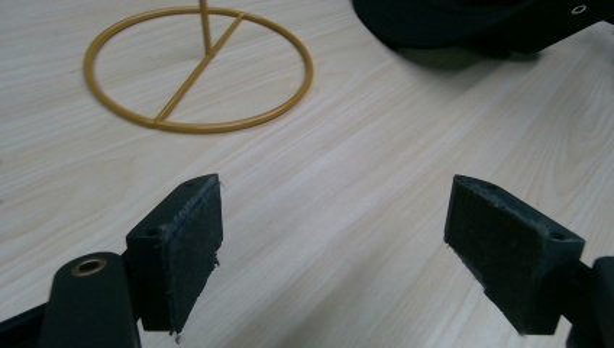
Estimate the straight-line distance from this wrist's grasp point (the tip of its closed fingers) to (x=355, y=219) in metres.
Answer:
0.061

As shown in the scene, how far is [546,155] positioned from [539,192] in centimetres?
4.2

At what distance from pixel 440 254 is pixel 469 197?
0.088 meters

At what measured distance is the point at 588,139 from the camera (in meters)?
0.249

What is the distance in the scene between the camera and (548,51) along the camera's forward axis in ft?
1.124

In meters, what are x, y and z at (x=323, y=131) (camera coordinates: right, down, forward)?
(0.011, -0.029, 0.209)

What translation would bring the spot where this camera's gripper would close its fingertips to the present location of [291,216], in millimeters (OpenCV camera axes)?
(-18, 15, 52)

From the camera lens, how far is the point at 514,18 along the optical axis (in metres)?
0.242

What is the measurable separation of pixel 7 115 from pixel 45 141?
0.105ft

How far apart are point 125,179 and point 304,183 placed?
9.6cm

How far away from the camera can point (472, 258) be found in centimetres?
8.6

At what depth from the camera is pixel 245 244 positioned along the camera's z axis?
0.152 meters

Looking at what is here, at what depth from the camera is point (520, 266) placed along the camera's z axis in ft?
0.230

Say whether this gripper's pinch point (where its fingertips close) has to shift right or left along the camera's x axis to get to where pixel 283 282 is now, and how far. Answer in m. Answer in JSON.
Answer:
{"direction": "left", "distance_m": 0.021}

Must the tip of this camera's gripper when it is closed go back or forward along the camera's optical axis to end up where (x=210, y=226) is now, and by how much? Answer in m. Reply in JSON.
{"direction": "back", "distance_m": 0.025}

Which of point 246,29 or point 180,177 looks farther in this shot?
point 246,29

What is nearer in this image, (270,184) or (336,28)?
(270,184)

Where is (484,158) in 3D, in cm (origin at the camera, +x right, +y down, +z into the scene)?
(12.2, -1.1, 21.6)

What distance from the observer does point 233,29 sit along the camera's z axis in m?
0.272

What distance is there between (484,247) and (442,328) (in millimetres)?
78

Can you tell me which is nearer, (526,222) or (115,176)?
(526,222)

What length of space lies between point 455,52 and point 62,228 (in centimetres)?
33.7

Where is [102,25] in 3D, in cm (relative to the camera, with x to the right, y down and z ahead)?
(-16.4, -11.9, 24.8)

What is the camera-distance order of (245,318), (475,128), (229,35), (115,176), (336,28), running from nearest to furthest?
(245,318), (115,176), (475,128), (229,35), (336,28)

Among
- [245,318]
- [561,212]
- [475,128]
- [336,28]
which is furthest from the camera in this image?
[336,28]

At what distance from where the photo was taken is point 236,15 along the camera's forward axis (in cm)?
28.8

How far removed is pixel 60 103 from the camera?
0.624ft
